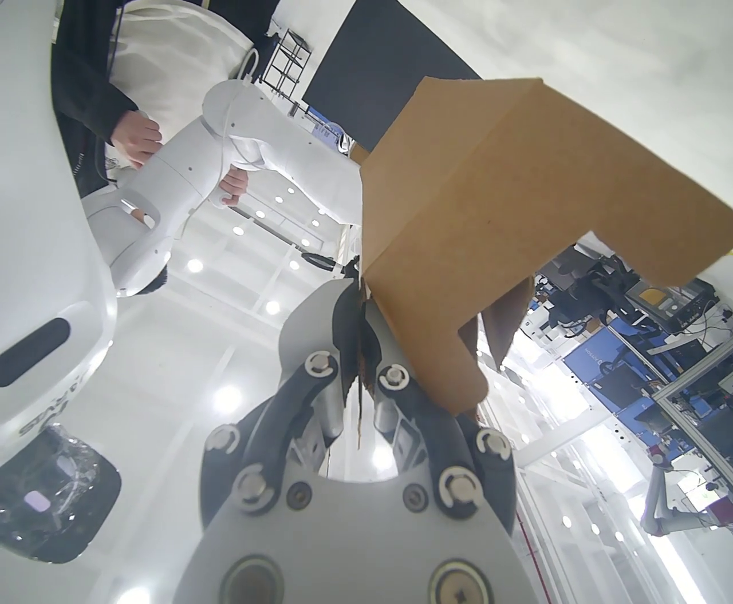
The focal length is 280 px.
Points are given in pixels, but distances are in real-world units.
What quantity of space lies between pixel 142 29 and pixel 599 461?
917.4cm

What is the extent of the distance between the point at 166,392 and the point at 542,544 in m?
8.26

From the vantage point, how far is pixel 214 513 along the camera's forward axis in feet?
0.20

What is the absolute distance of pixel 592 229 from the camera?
67mm

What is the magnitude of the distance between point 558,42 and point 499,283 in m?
0.39

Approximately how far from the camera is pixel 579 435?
5976mm

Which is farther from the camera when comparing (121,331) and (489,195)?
(121,331)

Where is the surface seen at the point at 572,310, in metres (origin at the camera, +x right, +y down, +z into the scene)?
(2.849, 0.064, 3.516)

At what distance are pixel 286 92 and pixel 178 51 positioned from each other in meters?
6.80

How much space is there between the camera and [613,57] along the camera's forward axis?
235 millimetres

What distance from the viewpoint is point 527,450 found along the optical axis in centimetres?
672.2

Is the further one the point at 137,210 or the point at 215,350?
the point at 215,350

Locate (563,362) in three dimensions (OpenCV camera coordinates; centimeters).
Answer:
(510.8, 141.4, 660.7)

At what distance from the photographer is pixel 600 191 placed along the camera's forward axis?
6.4cm

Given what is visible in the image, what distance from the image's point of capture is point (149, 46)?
47.2cm

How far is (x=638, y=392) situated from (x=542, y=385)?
5.65m

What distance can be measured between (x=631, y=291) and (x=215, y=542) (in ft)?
11.38

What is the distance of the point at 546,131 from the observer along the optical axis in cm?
7.0

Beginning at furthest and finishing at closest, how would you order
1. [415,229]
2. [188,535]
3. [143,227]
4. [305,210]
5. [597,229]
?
[305,210]
[188,535]
[143,227]
[415,229]
[597,229]

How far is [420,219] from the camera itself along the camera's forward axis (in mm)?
91

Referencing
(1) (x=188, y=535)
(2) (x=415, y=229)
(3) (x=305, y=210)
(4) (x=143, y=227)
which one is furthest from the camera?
(3) (x=305, y=210)

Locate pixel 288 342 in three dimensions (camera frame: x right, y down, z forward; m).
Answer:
(-0.025, 0.013, 0.098)
